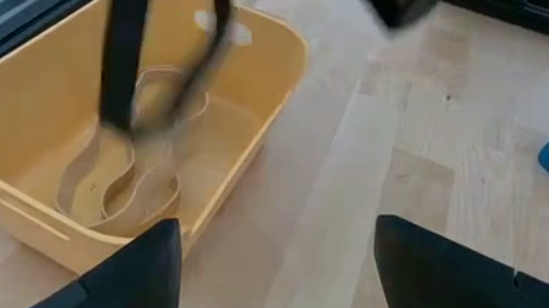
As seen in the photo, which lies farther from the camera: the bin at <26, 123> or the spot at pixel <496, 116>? the spot at pixel <496, 116>
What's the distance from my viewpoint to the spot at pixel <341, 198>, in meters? 0.329 m
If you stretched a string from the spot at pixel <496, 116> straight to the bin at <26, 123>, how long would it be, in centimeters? 37.9 cm
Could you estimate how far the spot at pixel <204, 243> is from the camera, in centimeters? 28.3 cm
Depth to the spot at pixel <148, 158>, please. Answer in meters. 0.308 m
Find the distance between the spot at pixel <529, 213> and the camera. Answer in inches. 14.0 in
